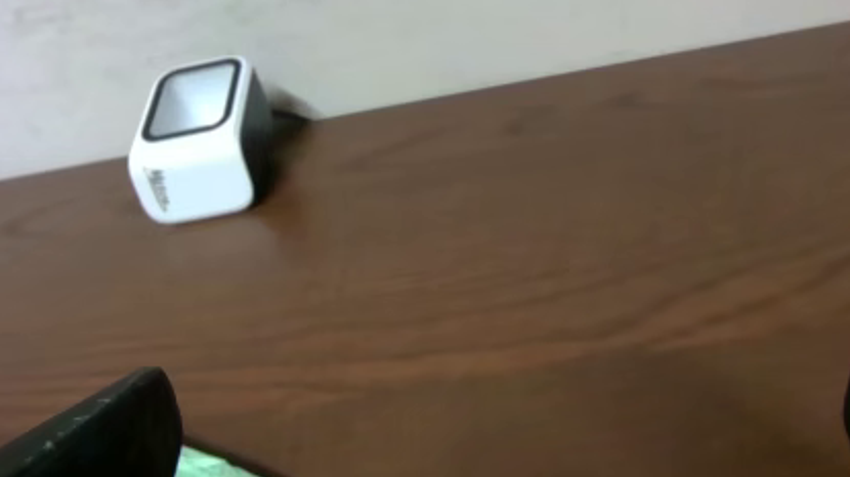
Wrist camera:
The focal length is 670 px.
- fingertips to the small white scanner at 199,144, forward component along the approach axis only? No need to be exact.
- 37 centimetres
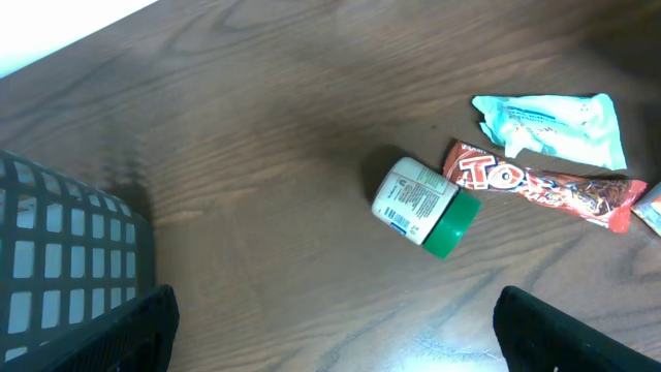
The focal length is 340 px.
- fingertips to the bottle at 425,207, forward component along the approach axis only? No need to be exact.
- 18 centimetres
